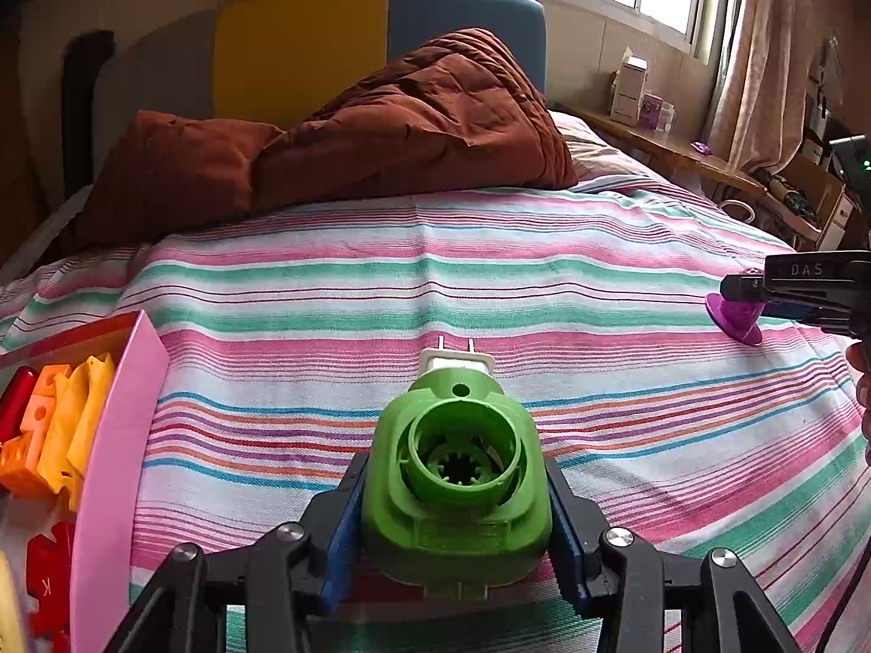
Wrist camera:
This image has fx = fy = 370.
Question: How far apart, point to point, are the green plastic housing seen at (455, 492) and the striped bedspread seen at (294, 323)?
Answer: approx. 12.8 cm

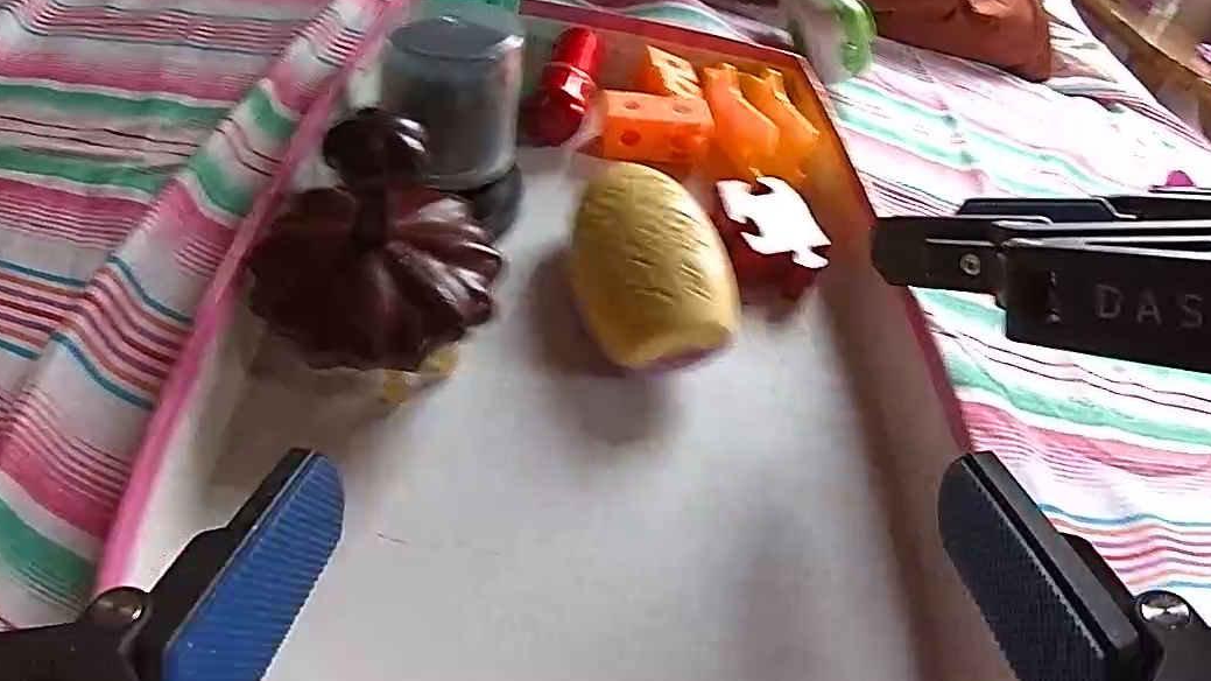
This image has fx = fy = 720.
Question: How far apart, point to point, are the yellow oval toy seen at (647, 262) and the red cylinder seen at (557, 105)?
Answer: approx. 9.0 cm

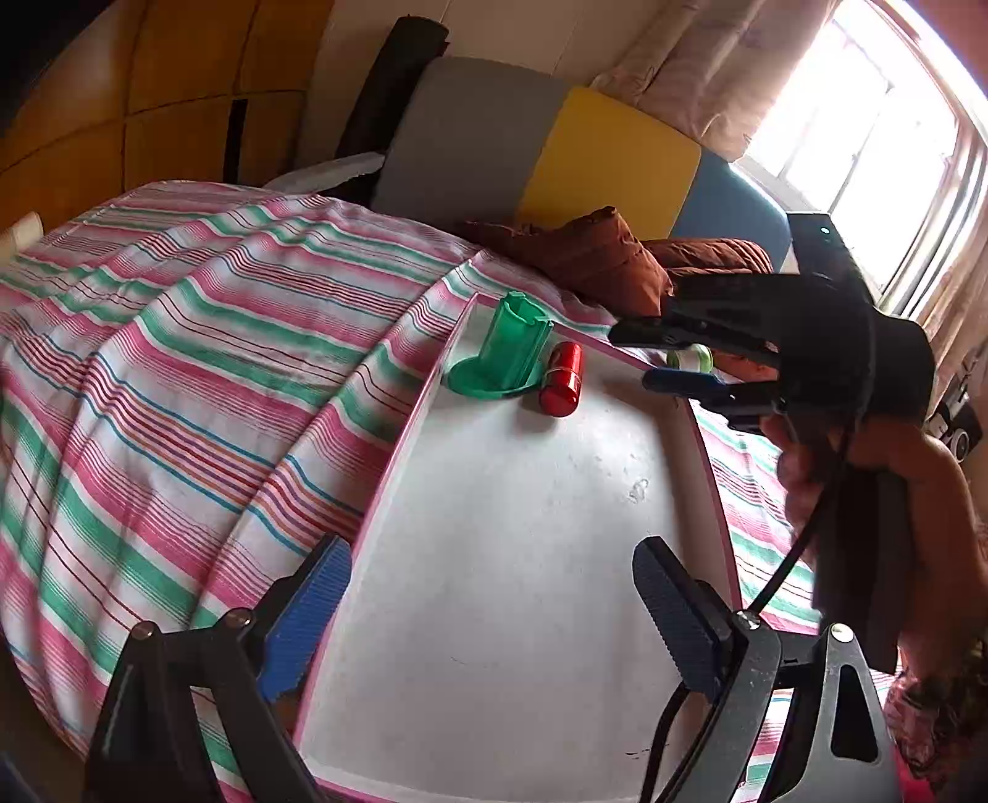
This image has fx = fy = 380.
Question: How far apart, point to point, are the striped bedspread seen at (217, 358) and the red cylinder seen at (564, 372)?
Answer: approx. 23.1 cm

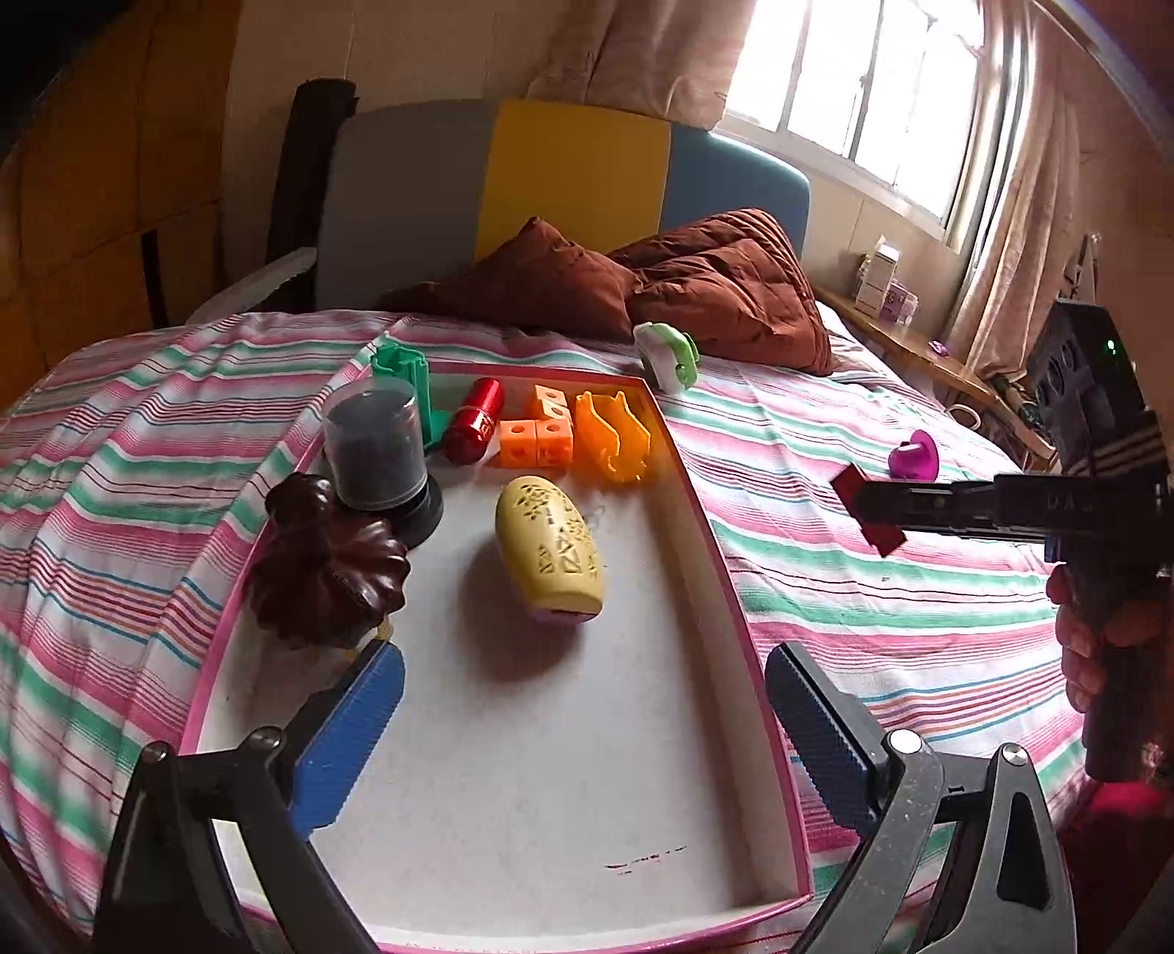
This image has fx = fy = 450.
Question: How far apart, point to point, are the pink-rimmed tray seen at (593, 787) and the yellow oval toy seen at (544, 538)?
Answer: approx. 9.5 cm

